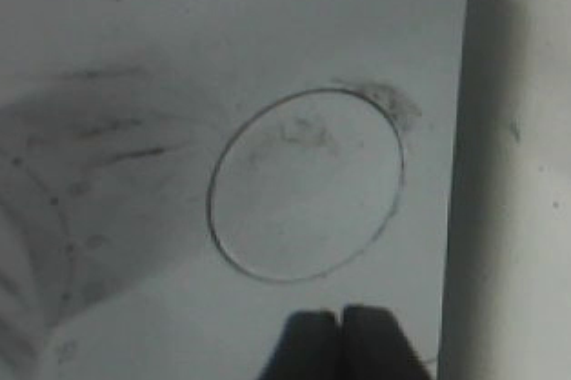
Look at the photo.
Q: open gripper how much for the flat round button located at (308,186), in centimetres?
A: roughly 3.6 centimetres
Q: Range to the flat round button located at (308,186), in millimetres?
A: roughly 149 millimetres
